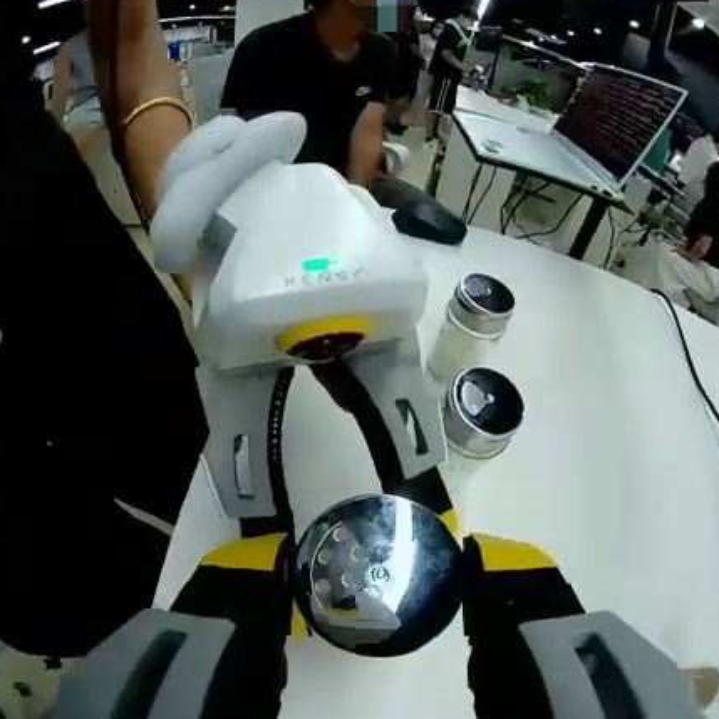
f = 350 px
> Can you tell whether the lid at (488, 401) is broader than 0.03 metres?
yep
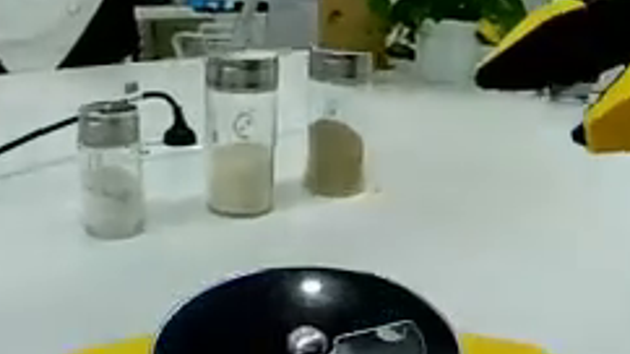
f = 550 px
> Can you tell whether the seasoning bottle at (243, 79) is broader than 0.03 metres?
yep
